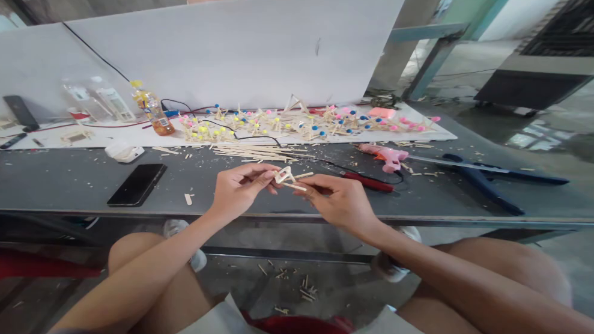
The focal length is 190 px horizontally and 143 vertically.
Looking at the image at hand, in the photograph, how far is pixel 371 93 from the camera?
0.898 metres

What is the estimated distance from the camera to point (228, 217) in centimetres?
25.9

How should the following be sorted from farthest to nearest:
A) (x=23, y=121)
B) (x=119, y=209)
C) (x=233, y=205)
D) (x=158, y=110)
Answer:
(x=23, y=121), (x=158, y=110), (x=119, y=209), (x=233, y=205)

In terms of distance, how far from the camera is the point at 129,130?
616mm

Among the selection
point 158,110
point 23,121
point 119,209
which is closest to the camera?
point 119,209

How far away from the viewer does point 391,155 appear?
505mm

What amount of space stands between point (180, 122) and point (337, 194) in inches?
27.41

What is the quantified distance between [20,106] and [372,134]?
1.532 m

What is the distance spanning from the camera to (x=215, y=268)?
2.835 feet

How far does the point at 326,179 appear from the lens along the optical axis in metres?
0.278

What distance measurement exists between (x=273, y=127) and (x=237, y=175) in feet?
1.361

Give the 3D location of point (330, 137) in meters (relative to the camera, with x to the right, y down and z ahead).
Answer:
(0.090, -0.116, 0.605)

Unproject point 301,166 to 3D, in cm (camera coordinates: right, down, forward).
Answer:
(0.6, -0.1, 49.6)

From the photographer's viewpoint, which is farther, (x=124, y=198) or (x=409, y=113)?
(x=409, y=113)

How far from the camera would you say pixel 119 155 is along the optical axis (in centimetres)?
45.3

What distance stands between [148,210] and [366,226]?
414 millimetres

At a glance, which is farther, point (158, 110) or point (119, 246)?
point (158, 110)

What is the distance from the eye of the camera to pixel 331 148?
57.3 cm

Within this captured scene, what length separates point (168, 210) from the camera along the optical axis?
362 mm

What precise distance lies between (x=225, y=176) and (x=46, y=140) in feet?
3.047

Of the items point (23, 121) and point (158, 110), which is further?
point (23, 121)

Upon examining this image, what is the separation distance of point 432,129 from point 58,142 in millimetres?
1258

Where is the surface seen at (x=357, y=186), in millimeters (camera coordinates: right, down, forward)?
(74, 33, 276)
